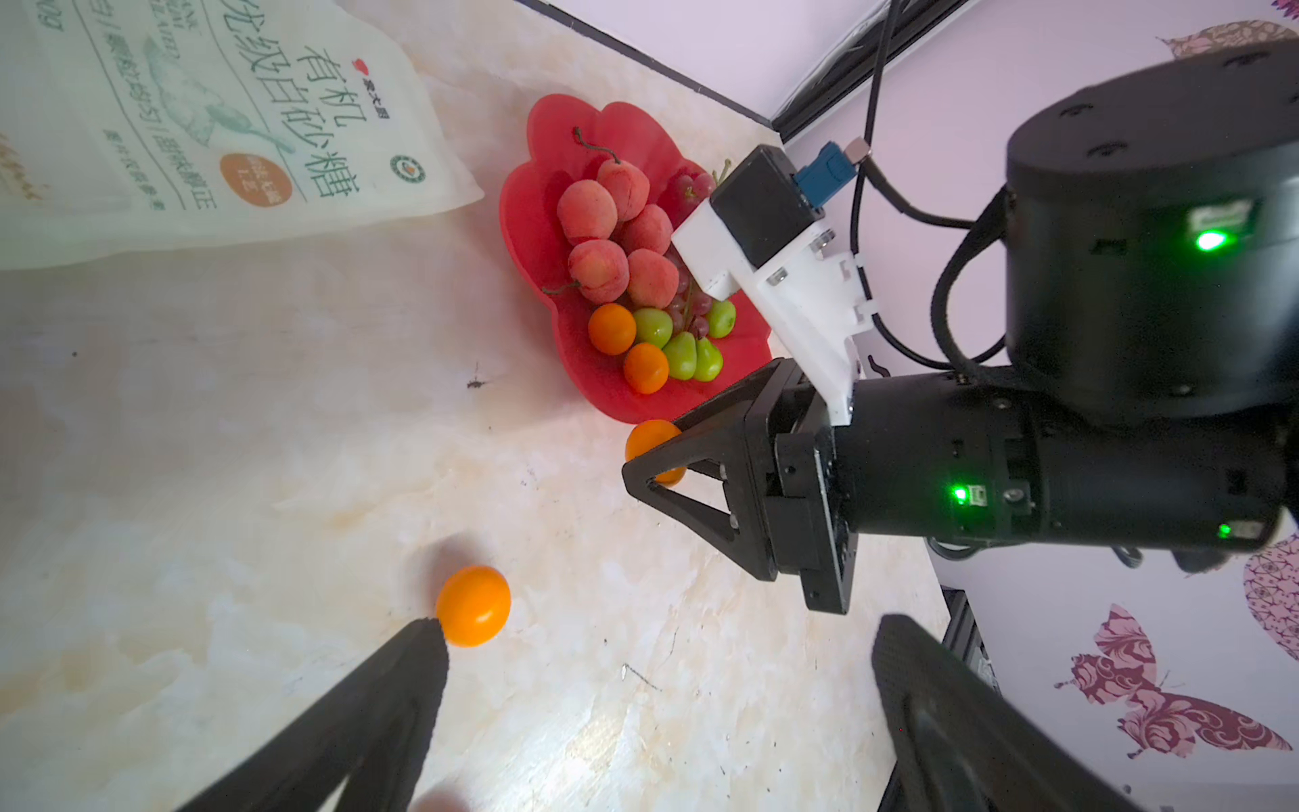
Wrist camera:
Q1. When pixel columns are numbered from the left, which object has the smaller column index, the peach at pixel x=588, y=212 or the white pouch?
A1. the white pouch

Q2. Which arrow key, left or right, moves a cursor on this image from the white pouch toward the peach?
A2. right

